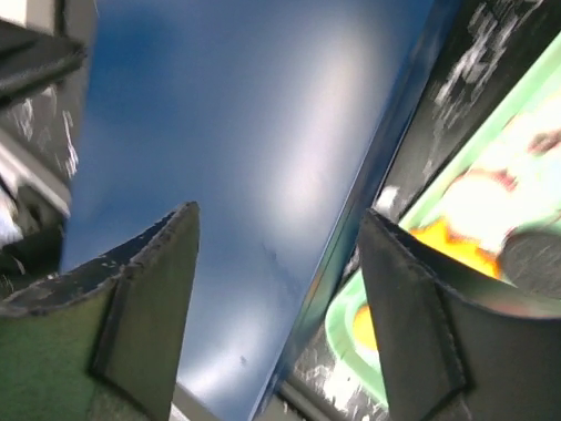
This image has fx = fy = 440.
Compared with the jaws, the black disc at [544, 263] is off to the right.
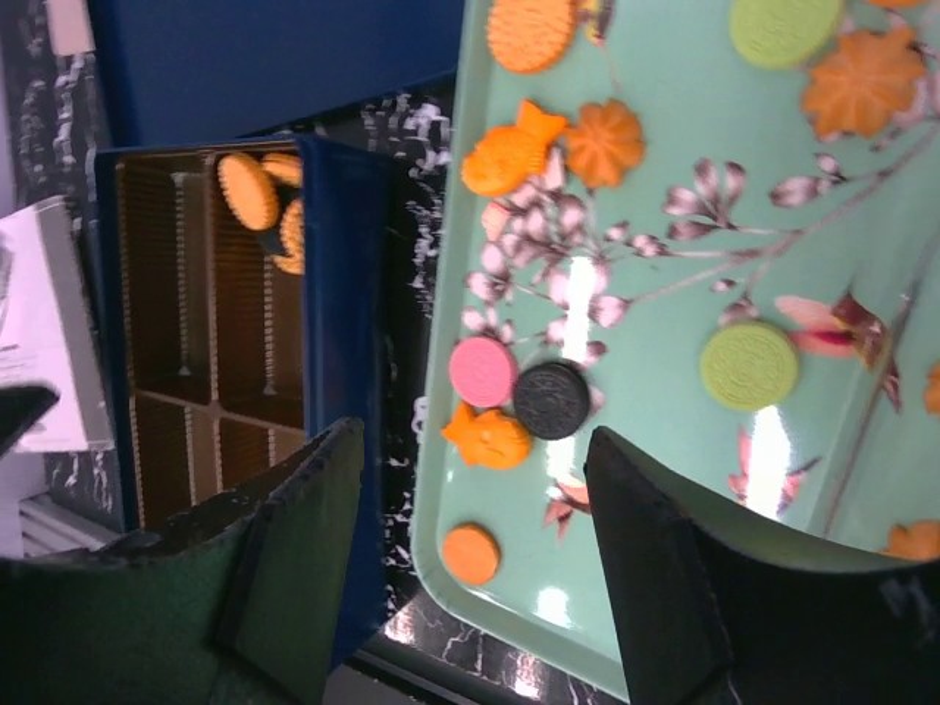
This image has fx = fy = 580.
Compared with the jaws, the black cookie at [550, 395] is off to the right.
